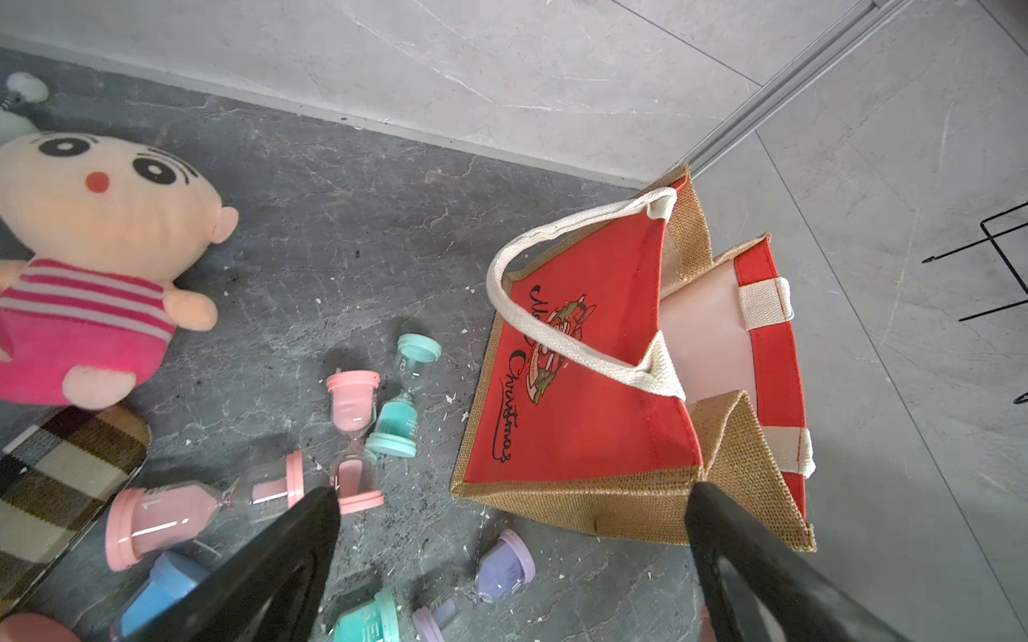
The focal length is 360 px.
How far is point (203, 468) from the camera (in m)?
0.274
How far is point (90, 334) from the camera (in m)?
0.224
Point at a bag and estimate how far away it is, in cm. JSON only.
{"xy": [587, 451], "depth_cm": 23.8}
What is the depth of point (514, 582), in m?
0.314
